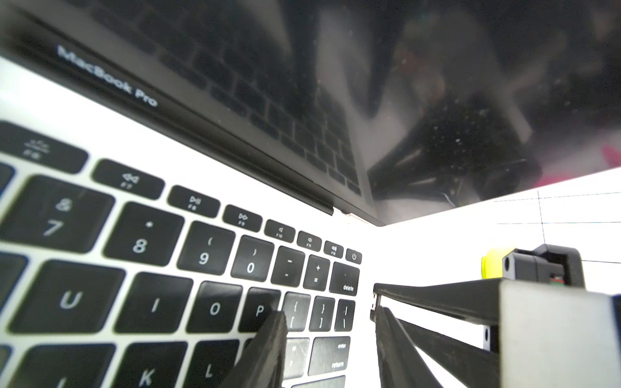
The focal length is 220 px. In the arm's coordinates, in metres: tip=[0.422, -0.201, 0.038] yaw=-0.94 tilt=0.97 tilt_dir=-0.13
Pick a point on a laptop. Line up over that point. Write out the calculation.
Laptop: at (223, 139)
Spot straight below the gripper: (298, 309)
Gap right in the picture: about -0.043 m
Gap up in the picture: about 0.067 m
Picture right, in the arm's axes = (cos(yaw), sin(yaw)) = (cos(-0.94), sin(-0.94)) = (0.590, -0.808)
Picture up, in the arm's axes = (-sin(yaw), cos(yaw)) = (0.808, 0.590)
Move = gap right * picture right + gap up * picture up = -0.043 * (0.590, -0.808) + 0.067 * (0.808, 0.590) = (0.029, 0.074) m
New position = tip + move = (0.422, -0.201) + (0.029, 0.074) = (0.451, -0.127) m
Distance to move = sqrt(0.029^2 + 0.074^2) = 0.079 m
Lined up before moving (within 0.02 m)? 0.079 >= 0.02, so no
